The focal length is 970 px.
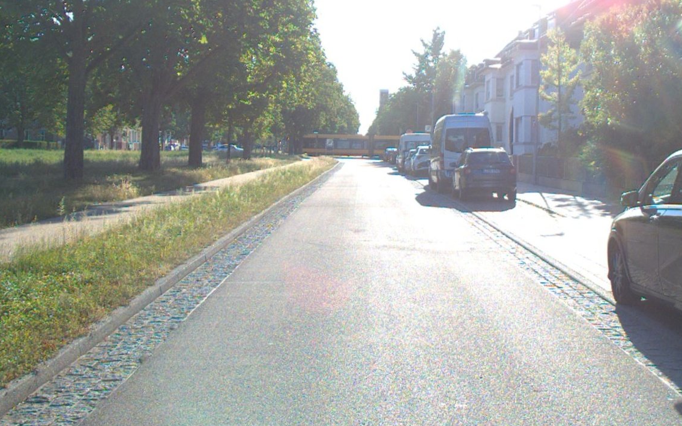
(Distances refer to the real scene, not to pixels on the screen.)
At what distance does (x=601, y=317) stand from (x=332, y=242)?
6743 mm

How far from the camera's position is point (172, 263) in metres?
11.9

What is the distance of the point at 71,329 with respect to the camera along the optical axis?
7.68m

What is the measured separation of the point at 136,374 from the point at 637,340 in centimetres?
412

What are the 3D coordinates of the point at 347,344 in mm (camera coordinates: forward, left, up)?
(7625, -56, -975)

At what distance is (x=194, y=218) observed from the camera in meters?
18.6

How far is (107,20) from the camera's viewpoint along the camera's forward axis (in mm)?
30784

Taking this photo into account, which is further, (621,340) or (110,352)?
(621,340)

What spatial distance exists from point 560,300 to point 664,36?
13.4 metres

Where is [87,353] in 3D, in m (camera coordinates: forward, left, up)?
(7.40, 1.89, -0.99)

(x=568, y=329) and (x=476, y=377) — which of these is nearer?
(x=476, y=377)

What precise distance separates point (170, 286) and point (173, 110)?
35.8m

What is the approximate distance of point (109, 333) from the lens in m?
8.20

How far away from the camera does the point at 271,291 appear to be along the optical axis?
10.5m

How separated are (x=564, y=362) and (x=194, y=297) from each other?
438 centimetres

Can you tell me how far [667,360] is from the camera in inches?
286

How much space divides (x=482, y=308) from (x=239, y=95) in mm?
39007

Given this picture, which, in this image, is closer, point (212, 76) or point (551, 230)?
point (551, 230)

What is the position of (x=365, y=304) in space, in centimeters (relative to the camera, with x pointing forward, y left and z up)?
(945, -24, -84)

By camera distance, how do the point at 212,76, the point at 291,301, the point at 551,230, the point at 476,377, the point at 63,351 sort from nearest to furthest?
the point at 476,377, the point at 63,351, the point at 291,301, the point at 551,230, the point at 212,76

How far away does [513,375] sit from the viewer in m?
6.66

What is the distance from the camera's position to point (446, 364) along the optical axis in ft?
22.6

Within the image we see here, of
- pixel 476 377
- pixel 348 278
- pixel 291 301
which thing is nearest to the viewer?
pixel 476 377
